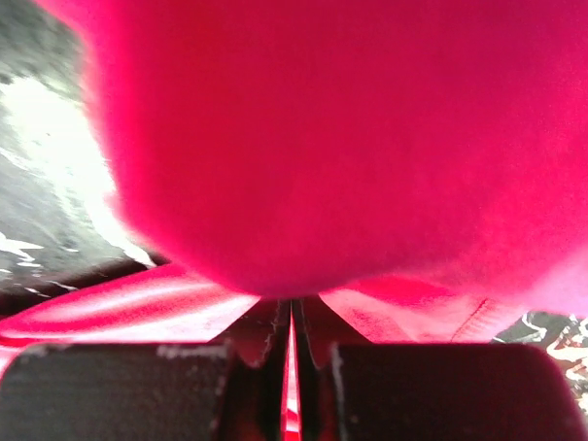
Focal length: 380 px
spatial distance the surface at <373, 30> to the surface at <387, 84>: 13 millimeters.
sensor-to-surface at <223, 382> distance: 35 millimeters.
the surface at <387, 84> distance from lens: 92 millimeters.
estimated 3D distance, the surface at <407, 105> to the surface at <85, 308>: 135 millimeters.
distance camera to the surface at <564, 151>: 108 millimeters.
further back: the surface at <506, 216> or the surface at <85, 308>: The surface at <85, 308>.
